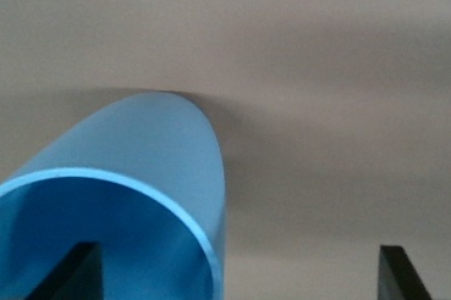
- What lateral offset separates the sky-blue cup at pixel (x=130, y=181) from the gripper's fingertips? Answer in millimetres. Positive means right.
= -29
